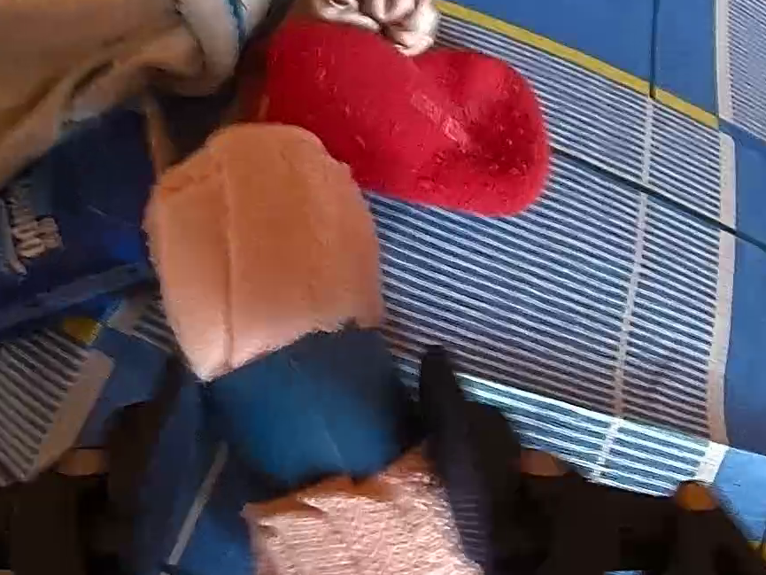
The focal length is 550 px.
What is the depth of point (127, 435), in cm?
8.2
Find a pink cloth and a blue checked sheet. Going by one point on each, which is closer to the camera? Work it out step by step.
Pink cloth: at (260, 235), depth ≈ 9.9 cm
Blue checked sheet: at (762, 283), depth ≈ 14.1 cm
Compare the depths: 9.9 < 14.1
Closer to the camera: pink cloth
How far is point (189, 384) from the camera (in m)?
0.10
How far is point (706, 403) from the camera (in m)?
0.12
